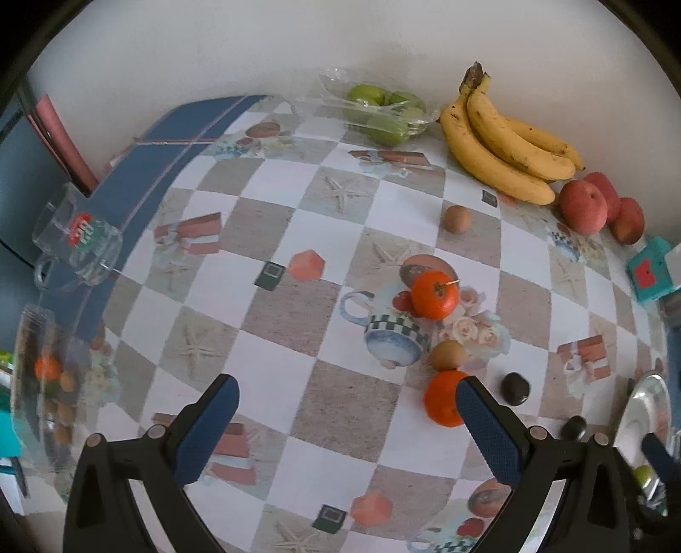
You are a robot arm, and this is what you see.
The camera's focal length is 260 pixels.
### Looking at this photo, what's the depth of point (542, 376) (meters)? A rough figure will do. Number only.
0.18

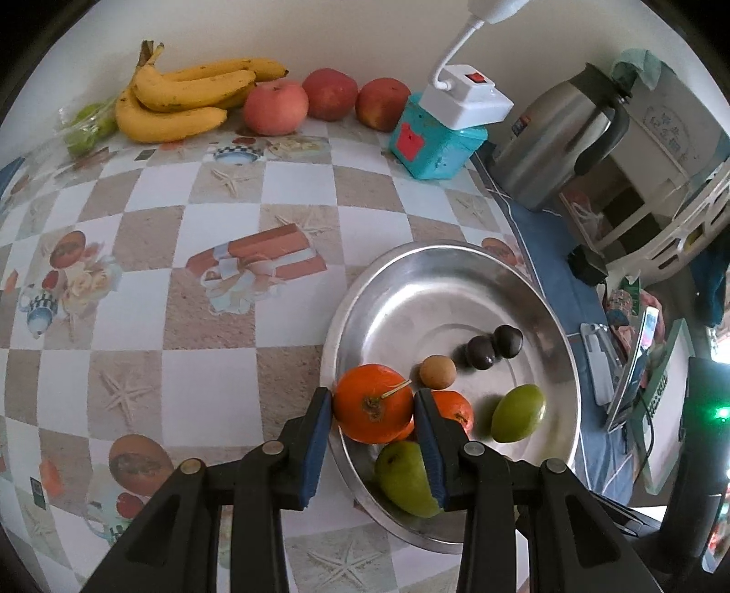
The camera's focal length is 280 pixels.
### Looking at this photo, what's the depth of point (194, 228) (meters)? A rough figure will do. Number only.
0.18

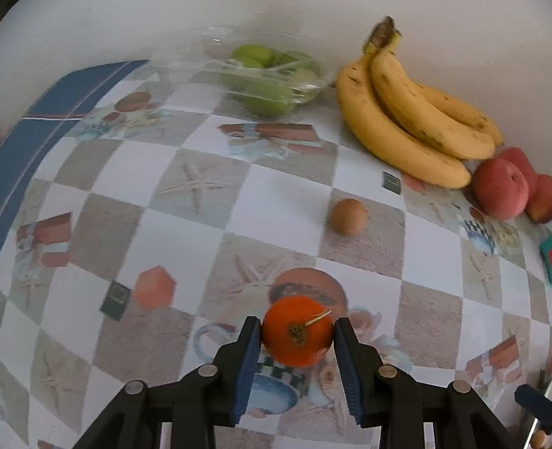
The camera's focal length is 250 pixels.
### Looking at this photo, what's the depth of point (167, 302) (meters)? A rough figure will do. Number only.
0.15

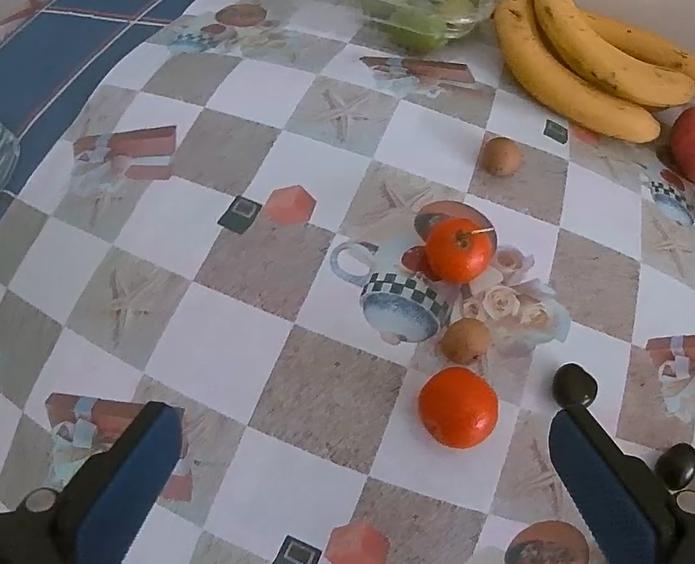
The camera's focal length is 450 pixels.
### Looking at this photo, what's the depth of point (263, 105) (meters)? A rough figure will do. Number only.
0.31

